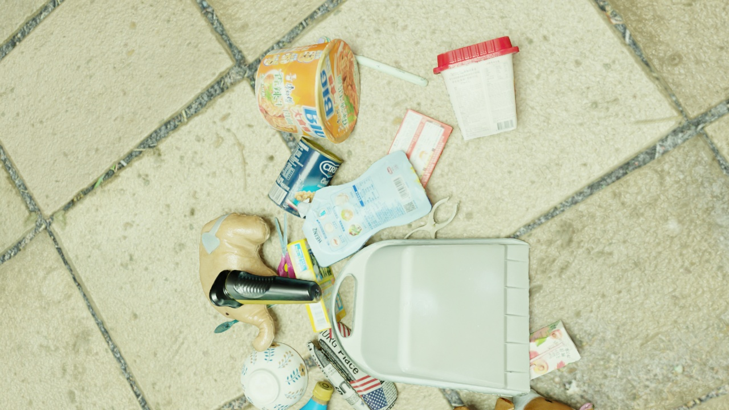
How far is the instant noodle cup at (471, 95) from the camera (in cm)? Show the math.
Edges: (476, 43), (476, 137)
True span ≈ 13.4 cm
Span in pixels = 137 - 43 = 94 px
Focal length ≈ 520 px
Depth = focal length · true span / span in pixels = 520 · 13.4 / 94 = 74.1 cm
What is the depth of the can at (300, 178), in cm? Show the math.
Edges: (322, 147), (283, 209)
True span ≈ 11.6 cm
Span in pixels = √((322 - 283)² + (209 - 147)²) = 73 px
Depth = focal length · true span / span in pixels = 520 · 11.6 / 73 = 82.6 cm
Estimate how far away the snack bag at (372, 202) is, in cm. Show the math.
Edges: (305, 238), (420, 180)
True span ≈ 19.0 cm
Span in pixels = √((420 - 305)² + (238 - 180)²) = 129 px
Depth = focal length · true span / span in pixels = 520 · 19.0 / 129 = 76.6 cm
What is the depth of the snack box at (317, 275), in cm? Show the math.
Edges: (301, 239), (330, 327)
True span ≈ 14.5 cm
Span in pixels = √((330 - 301)² + (327 - 239)²) = 93 px
Depth = focal length · true span / span in pixels = 520 · 14.5 / 93 = 81.1 cm
